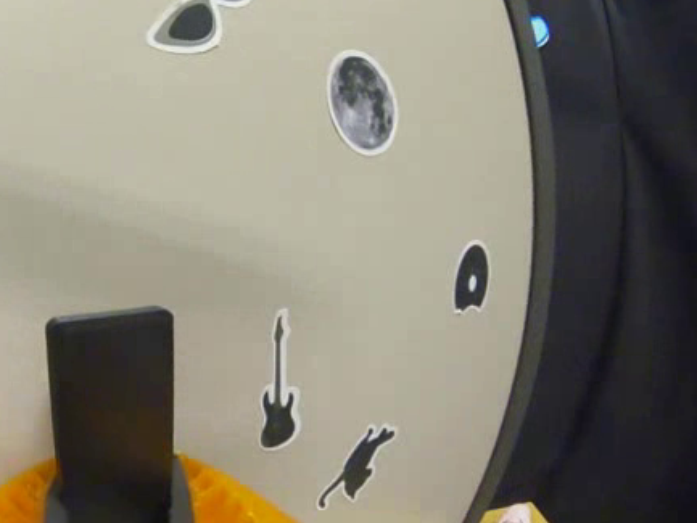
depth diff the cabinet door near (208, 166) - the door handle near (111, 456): 0.033 m.
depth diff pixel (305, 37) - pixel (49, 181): 0.049 m.
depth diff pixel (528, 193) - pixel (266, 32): 0.198 m.
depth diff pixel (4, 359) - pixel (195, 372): -0.039 m.
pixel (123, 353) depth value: 0.109 m.
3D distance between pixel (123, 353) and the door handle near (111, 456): 0.030 m.
